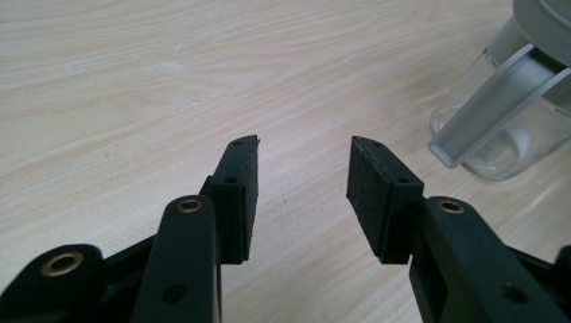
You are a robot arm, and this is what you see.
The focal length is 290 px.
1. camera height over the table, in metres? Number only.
0.155
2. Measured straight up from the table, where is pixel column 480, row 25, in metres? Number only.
0.000
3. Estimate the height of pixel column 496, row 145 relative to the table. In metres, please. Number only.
0.032
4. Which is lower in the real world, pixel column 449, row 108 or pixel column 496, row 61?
pixel column 449, row 108
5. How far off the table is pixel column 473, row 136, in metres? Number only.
0.048
